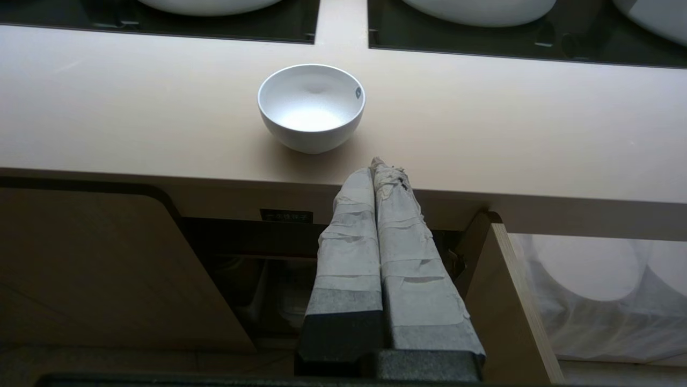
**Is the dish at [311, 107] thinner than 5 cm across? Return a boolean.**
False

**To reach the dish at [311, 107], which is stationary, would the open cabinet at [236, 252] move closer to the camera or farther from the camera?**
Closer.

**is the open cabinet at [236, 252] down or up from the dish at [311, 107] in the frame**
Down.

